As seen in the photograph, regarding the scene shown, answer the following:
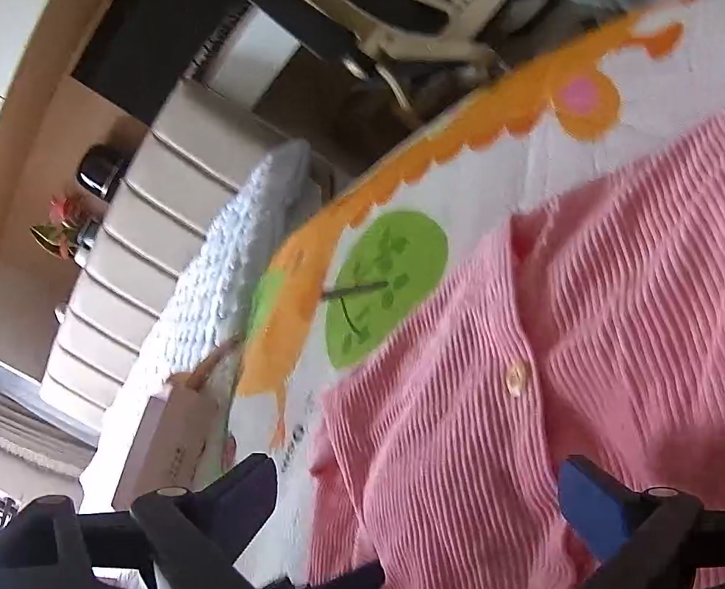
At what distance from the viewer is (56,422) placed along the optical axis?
7.143 ft

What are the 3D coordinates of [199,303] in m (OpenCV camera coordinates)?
(-0.361, 0.016, 1.180)

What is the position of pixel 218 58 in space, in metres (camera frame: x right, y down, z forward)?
(-0.419, -0.675, 1.430)

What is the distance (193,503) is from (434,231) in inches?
12.26

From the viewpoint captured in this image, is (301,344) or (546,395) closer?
(546,395)

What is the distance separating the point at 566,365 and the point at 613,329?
2.1cm

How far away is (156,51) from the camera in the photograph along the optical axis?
165.6 cm

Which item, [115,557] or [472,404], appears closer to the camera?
[115,557]

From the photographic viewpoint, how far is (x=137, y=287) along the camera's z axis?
172.5 cm

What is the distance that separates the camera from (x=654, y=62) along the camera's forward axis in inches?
9.70

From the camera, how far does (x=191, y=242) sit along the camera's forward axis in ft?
5.321

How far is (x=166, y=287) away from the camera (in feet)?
5.625

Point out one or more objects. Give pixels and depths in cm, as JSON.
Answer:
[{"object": "cardigan", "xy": [666, 335], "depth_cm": 14.9}]

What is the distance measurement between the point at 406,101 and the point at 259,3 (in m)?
0.369

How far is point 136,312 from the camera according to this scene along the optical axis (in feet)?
5.817

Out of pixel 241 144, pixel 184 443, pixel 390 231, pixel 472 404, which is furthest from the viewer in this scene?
pixel 241 144

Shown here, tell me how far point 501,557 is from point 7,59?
1.806 m

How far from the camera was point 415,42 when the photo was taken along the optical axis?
3.087ft
